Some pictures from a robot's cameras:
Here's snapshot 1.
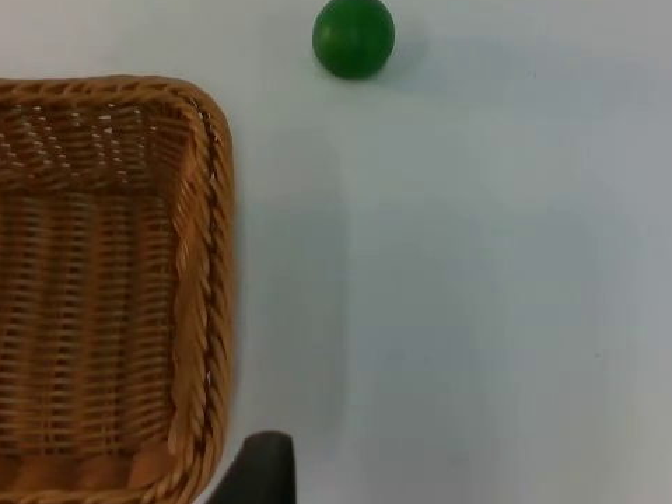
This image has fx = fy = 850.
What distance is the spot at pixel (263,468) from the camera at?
Around 0.103 metres.
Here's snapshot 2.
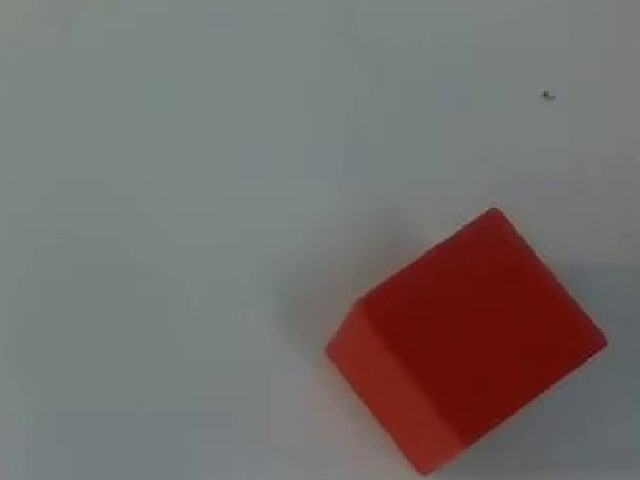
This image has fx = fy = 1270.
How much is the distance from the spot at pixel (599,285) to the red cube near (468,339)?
Around 0.081 metres.
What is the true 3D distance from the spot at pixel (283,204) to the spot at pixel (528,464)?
Around 0.107 metres.
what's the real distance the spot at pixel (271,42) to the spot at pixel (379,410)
Around 0.127 metres.
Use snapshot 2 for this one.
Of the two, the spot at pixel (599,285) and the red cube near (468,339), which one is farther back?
The spot at pixel (599,285).
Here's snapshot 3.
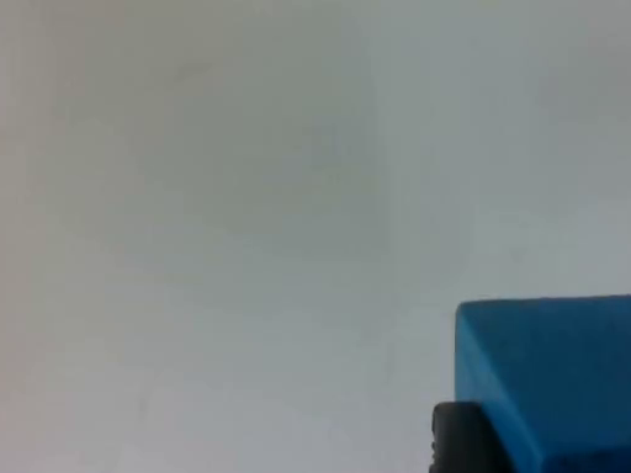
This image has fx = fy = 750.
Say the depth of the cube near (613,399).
Around 0.097 metres.
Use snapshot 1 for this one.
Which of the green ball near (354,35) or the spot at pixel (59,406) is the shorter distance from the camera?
The spot at pixel (59,406).
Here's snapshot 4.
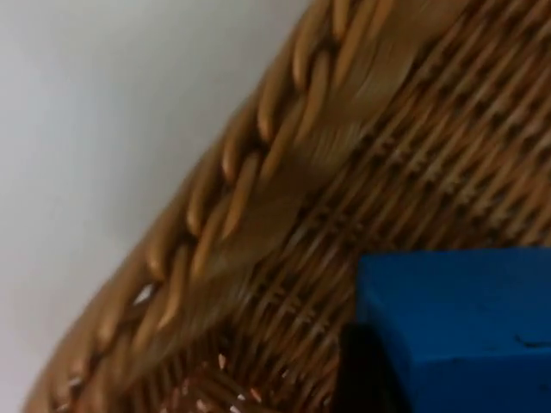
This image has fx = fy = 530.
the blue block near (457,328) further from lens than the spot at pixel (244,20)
No.
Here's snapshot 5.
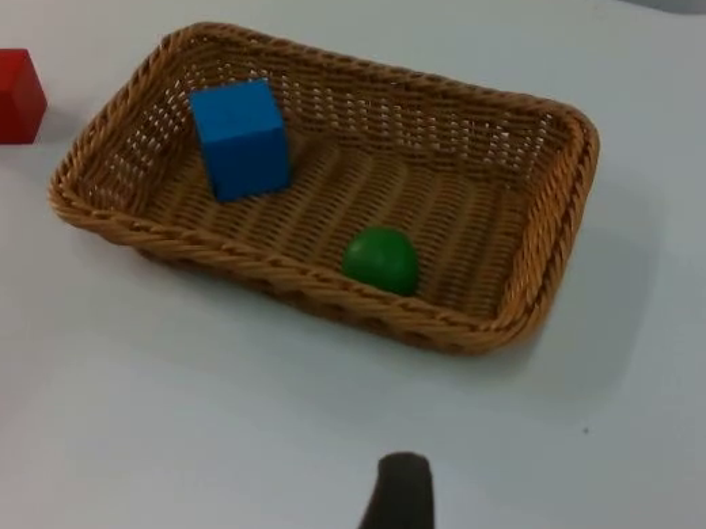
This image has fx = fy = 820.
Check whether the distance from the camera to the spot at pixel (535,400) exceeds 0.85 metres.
No.
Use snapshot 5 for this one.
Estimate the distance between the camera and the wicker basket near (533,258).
Around 0.456 metres.
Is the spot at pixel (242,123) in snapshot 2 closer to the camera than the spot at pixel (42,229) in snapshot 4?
No.
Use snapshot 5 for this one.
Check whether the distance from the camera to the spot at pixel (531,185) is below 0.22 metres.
No.
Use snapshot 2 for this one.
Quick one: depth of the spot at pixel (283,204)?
Around 0.395 metres.
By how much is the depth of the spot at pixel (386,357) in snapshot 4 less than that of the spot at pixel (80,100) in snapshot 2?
0.291 metres.
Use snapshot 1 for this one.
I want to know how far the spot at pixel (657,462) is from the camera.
Around 0.382 metres.
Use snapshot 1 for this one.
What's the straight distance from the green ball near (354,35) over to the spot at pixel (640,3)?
Around 0.176 metres.
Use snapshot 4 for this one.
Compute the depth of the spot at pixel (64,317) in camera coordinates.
Around 0.178 metres.
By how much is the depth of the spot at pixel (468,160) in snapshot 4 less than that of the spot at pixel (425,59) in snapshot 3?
0.132 metres.
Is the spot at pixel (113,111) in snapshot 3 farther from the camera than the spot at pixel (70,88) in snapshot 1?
No.
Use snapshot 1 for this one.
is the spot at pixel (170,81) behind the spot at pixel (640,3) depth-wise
No.
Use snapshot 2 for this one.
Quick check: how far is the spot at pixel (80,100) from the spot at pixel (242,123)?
Around 0.051 metres.
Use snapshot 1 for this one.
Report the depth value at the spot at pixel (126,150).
Around 0.405 metres.
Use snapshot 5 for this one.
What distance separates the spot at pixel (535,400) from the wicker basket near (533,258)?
Around 0.078 metres.
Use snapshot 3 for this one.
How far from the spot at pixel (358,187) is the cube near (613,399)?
Around 0.192 metres.
